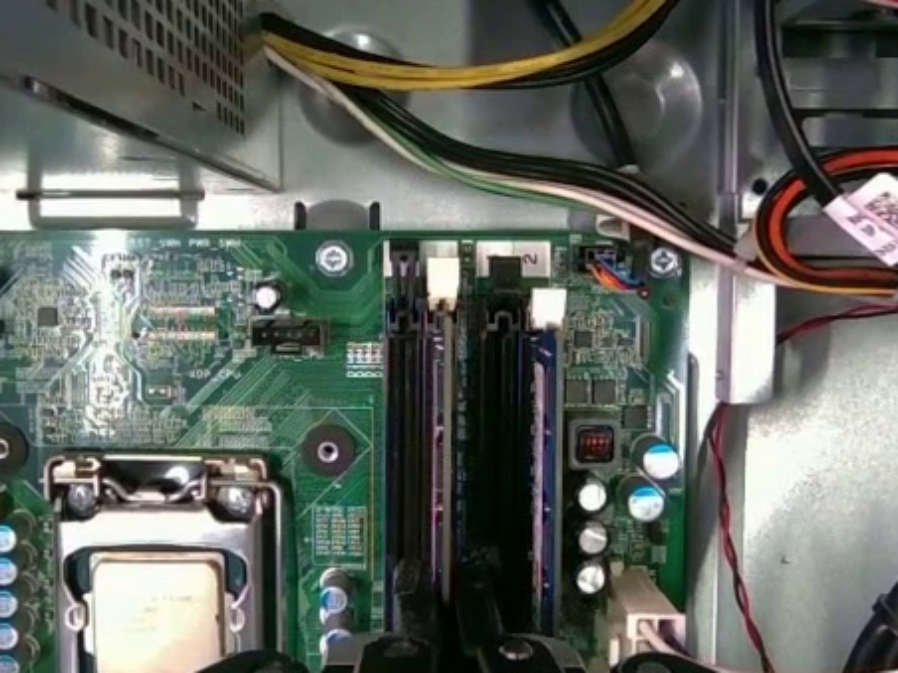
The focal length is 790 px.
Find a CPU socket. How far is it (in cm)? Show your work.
Location: (167, 538)
Opposite edges: (55, 592), (285, 577)
Size in pixels = sqrt((285 - 55)**2 + (592 - 577)**2) = 230 px
Physical size ~ 5.1 cm
Depth = focal length * physical size / size in pixels = 790 * 5.1 / 230 = 17.5 cm
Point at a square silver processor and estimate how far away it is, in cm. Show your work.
Location: (153, 602)
Opposite edges: (88, 622), (225, 622)
Size in pixels = 225 - 88 = 137 px
Physical size ~ 3.1 cm
Depth = focal length * physical size / size in pixels = 790 * 3.1 / 137 = 17.9 cm
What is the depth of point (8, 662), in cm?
17.2
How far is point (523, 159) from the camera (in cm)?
17.3
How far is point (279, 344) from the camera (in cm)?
17.3
